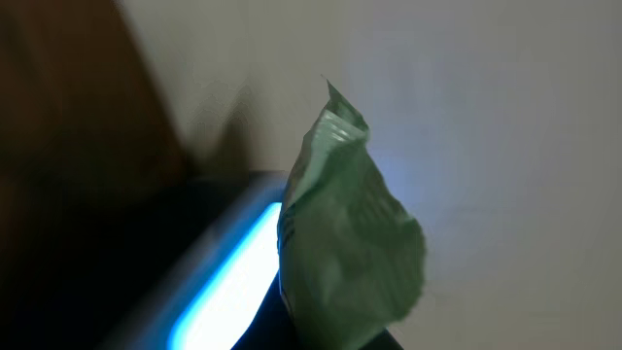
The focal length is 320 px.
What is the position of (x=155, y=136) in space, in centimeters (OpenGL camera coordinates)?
(-9.7, 2.4, -20.0)

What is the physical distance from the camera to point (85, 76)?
16.4 centimetres

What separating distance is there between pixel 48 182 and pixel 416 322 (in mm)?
240

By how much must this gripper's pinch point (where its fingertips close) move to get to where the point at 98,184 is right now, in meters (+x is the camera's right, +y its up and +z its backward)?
(-0.110, 0.029, -0.069)

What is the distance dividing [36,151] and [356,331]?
15.9 centimetres

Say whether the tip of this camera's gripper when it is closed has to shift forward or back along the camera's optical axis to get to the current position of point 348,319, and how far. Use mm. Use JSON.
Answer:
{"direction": "back", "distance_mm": 34}

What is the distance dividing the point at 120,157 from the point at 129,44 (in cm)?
7.1

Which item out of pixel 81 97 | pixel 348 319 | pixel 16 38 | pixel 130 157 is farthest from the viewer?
pixel 130 157

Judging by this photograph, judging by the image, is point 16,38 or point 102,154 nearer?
point 16,38

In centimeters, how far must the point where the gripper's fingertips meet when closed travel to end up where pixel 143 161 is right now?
14.5

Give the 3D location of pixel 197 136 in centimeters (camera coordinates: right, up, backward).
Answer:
(-7.5, 2.5, -21.4)

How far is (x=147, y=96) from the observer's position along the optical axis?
19.8 cm

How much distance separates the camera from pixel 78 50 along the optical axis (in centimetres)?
16.2

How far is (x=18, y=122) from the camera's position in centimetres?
13.5

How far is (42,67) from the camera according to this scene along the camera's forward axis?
0.478ft

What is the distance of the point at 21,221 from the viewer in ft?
0.432

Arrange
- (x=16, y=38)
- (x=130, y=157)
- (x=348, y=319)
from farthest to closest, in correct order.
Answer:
(x=130, y=157), (x=16, y=38), (x=348, y=319)

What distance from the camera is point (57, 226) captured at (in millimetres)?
144

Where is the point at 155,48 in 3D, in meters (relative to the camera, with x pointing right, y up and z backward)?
(-0.095, 0.078, -0.196)

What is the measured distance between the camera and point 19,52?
138 mm

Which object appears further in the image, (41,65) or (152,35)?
(152,35)

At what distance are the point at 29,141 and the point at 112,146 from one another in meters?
0.039

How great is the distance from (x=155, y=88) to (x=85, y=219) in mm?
93

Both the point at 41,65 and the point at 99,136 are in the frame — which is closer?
the point at 41,65

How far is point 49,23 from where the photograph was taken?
5.93 inches

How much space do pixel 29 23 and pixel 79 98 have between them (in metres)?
0.036
